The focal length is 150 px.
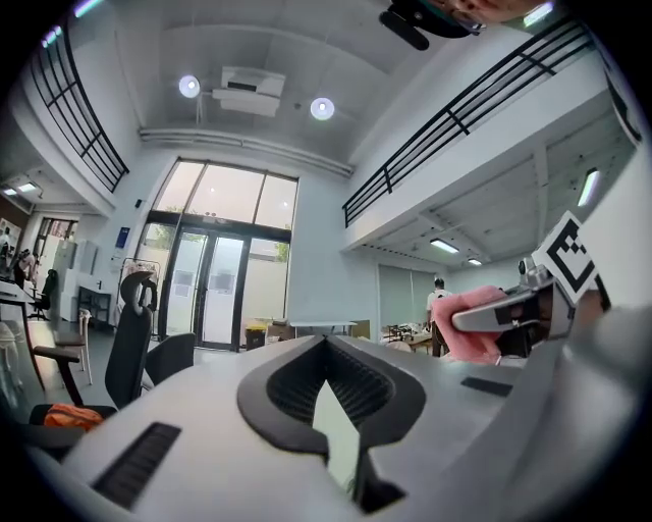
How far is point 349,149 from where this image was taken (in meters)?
3.821

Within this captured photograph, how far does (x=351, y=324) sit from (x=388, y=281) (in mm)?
2151

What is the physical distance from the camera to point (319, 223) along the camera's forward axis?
3746 millimetres

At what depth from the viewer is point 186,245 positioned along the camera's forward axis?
2.633 meters

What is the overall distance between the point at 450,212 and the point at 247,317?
14.460 ft

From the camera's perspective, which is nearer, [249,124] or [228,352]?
[228,352]

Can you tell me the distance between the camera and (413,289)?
188.90 inches

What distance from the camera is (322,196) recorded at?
399.3 centimetres

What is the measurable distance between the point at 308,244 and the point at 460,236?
3.699 metres

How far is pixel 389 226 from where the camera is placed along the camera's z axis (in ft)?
8.348

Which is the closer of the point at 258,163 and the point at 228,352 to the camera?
the point at 228,352

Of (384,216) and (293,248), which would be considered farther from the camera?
(293,248)

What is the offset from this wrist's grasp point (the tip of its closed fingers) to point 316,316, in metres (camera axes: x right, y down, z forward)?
(-0.185, 1.139, 3.081)

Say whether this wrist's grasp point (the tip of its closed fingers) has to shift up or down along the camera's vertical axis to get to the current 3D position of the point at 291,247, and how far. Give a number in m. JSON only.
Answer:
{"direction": "up", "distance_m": 0.358}

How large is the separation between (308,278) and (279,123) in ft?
14.487

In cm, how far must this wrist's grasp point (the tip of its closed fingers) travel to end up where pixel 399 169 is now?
307.8

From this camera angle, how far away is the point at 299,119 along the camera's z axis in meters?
3.390

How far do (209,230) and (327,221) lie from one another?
2793 mm

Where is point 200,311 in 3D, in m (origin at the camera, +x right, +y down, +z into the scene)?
(-2.463, 1.001, 2.490)

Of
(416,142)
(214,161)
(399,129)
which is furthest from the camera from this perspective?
(214,161)

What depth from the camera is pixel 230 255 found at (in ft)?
9.876

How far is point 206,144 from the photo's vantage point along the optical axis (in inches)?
109.62

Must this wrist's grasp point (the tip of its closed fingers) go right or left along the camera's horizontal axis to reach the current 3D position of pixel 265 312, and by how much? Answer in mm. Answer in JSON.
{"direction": "left", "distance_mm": 1253}

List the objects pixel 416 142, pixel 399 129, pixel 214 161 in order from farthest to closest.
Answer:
pixel 214 161, pixel 399 129, pixel 416 142

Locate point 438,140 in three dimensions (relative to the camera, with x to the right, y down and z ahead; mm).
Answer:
(1780, -1892, 1708)

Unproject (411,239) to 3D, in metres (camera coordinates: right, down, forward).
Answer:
(2.109, -0.537, 3.457)

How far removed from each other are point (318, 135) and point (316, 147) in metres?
0.393
